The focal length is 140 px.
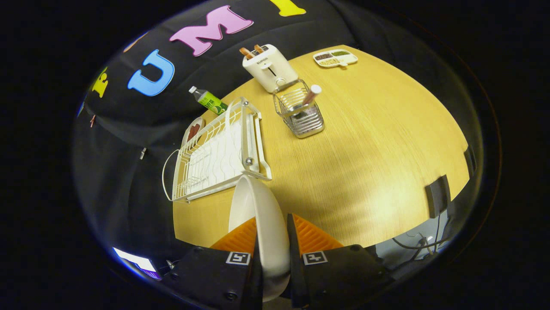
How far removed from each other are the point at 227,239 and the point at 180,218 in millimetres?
576

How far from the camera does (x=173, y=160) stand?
892 mm

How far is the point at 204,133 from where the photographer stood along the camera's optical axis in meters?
0.58

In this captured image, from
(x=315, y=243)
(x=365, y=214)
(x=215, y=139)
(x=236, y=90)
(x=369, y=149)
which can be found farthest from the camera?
(x=236, y=90)

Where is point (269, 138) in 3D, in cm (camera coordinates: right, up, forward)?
(-2.5, 6.4, 36.0)

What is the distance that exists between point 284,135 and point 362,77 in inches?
11.97

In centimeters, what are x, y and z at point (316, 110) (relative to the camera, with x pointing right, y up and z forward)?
(6.6, 10.1, 22.9)

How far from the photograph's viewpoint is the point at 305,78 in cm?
39.0

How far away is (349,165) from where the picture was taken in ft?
0.76

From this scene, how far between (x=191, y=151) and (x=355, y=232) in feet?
2.21

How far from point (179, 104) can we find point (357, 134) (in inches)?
37.39

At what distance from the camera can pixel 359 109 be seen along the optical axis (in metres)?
0.26

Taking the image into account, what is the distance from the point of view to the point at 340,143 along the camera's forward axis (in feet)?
0.84

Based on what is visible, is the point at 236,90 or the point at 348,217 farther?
the point at 236,90

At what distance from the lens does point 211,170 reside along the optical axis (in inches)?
16.36

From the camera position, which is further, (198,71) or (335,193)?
(198,71)

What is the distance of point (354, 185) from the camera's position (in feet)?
0.70

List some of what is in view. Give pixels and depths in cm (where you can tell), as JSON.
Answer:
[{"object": "green bottle", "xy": [209, 100], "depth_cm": 45.3}, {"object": "red heart", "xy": [193, 129], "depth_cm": 63.3}, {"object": "metal wire basket", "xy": [300, 114]}, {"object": "white plate", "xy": [261, 211]}, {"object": "white toaster", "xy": [270, 66], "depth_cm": 32.1}, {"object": "snack tray", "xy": [335, 58]}]
